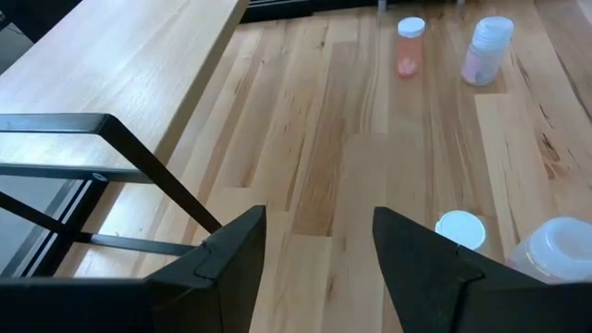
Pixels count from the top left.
What's the camera depth reading for the translucent orange bottle in centimetres? A rough figure will do.
=> approx. 31 centimetres
What lateral offset do the fingertips have to make up to be aligned with the translucent orange bottle in centimetres? A rough figure will do.
=> 11 centimetres to the right
